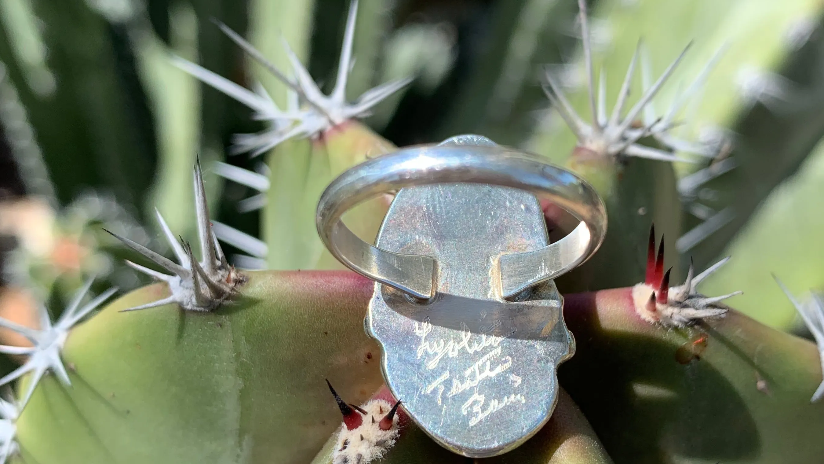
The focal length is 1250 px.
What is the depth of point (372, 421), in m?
0.096
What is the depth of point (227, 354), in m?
0.099
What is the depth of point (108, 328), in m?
0.101
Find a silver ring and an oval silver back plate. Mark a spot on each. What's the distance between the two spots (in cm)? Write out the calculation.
Silver ring: at (460, 171), depth ≈ 8.6 cm
Oval silver back plate: at (466, 320), depth ≈ 9.8 cm
Gap in the image plane ≈ 1.1 cm
Depth gap = 9.8 - 8.6 = 1.2 cm
Distance = √(gap in the image plane² + depth gap²) = √(1.1² + 1.2²) = 1.6 cm
